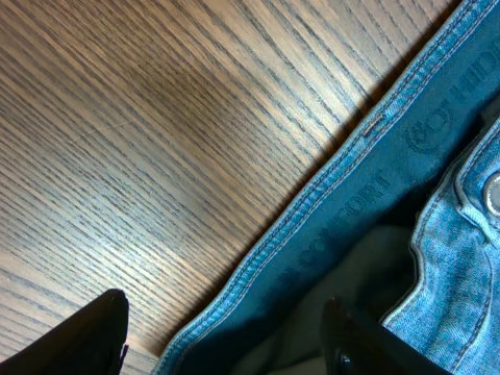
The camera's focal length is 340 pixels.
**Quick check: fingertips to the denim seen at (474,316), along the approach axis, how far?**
Looks like 2.2 cm.

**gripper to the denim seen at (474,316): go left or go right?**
From what I can see, right.

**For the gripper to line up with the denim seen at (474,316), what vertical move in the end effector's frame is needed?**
Should be 2.7 cm down.

